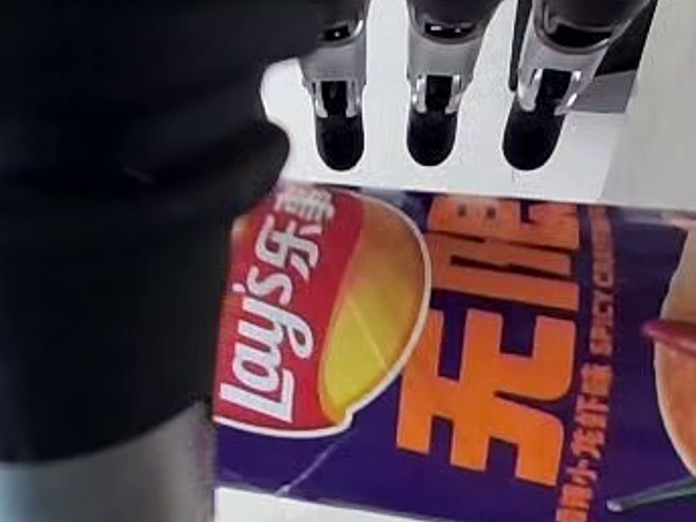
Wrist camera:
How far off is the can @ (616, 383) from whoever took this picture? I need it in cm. around 12.4 cm
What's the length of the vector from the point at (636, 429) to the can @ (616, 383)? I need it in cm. around 1.0 cm
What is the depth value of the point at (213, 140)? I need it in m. around 0.060 m
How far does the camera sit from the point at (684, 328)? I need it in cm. around 12.5 cm
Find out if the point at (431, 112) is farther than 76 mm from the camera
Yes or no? yes
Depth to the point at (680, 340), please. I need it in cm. around 12.4 cm
